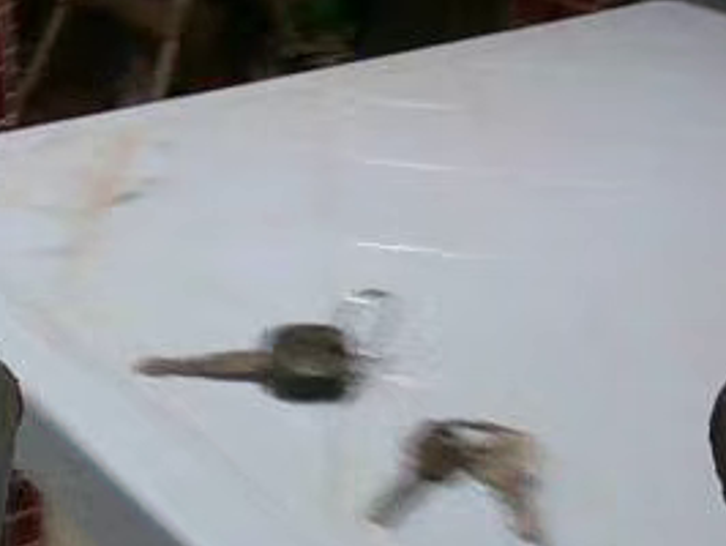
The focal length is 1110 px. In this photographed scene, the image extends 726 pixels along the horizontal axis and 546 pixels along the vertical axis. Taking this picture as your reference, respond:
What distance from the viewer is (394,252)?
503mm

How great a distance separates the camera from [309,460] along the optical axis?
14.09 inches

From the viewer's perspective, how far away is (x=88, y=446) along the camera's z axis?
0.351 meters

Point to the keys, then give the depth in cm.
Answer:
[285, 361], 39.0 cm

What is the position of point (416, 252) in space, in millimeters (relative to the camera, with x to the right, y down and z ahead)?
(22, -9, 505)

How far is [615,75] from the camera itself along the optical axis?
849mm

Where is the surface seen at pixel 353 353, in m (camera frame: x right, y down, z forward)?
(-0.005, 0.029, 0.402)

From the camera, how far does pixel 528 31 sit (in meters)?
0.905

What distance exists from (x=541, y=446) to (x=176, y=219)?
21.8cm

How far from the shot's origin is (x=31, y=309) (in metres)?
0.429

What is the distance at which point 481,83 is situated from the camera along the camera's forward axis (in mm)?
796

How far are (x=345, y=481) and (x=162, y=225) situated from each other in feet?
0.665

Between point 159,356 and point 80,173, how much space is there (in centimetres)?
18.4

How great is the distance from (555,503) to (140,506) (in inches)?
5.06

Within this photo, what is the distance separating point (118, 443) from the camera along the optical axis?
1.162ft
